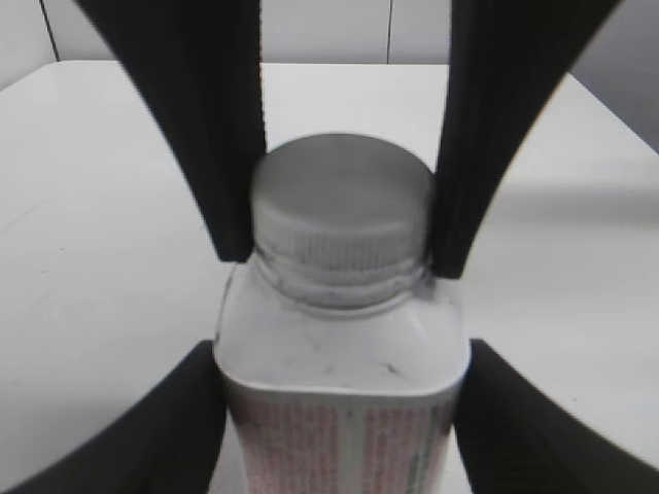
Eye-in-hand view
- For a two-finger grasp, how wide is the cap at (342, 200), in mm? Leave out the unit.
= 31
- distance the bottle at (342, 345) and the cap at (342, 200)
Answer in mm. Leave out the unit.
= 28
